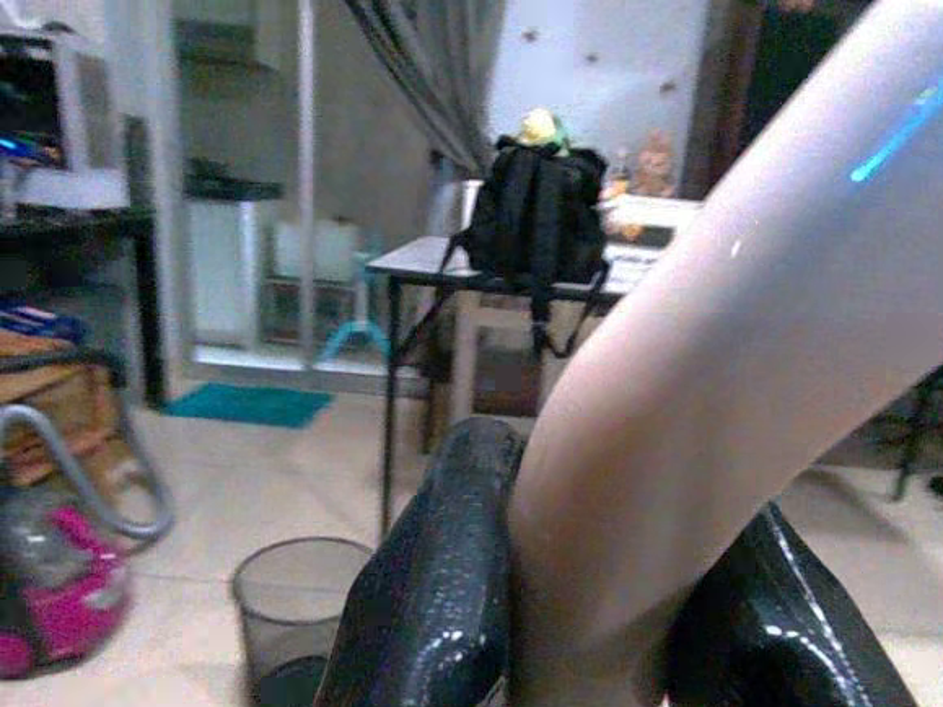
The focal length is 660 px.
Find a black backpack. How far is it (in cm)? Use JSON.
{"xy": [538, 196], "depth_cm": 109.1}
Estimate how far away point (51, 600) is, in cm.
100.8
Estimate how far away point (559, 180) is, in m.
1.086
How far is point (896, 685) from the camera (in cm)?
5.7
